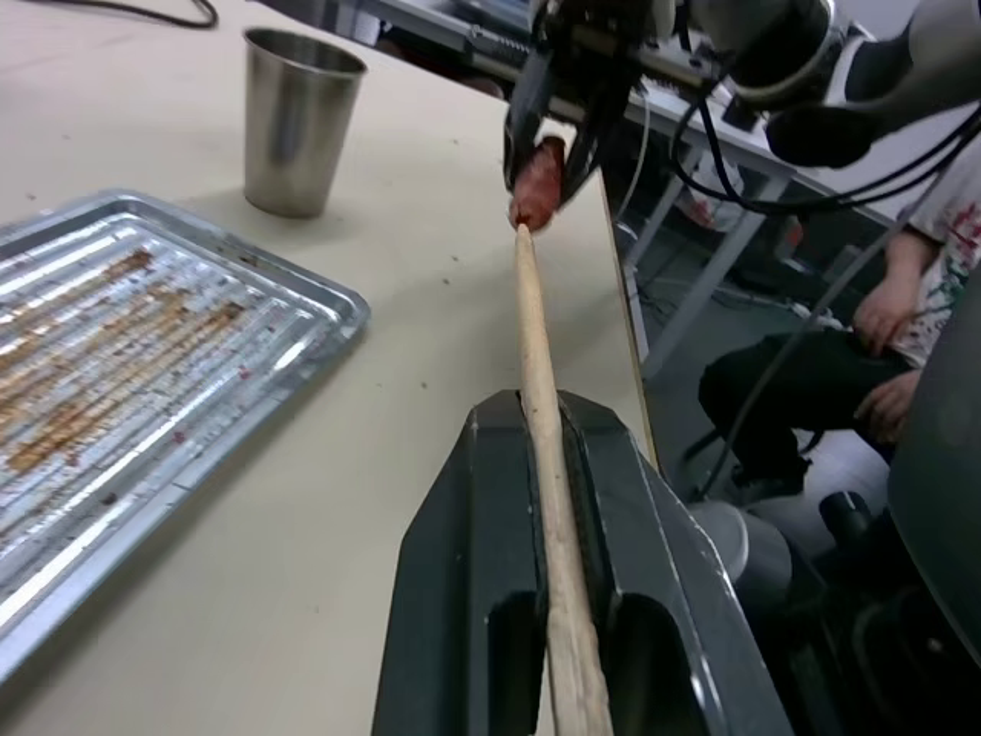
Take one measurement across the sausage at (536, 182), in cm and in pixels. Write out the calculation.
Real size ≈ 1.8 cm
Opposite edges: (517, 178), (559, 188)
Apparent size = sqrt((559 - 517)^2 + (188 - 178)^2) = 43 px
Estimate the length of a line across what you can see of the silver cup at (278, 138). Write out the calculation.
Real size ≈ 9.7 cm
Opposite edges: (258, 206), (309, 38)
Apparent size = sqrt((309 - 258)^2 + (206 - 38)^2) = 176 px
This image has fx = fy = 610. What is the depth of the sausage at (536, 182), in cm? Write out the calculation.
Distance from the camera = focal length * real size / apparent size = 610 * 1.8 / 43 = 25.5 cm
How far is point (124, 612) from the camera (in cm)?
15.1
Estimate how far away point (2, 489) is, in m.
0.163
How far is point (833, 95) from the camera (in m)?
0.353
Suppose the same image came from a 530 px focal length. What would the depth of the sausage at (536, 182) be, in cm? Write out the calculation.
Distance from the camera = focal length * real size / apparent size = 530 * 1.8 / 43 = 22.2 cm
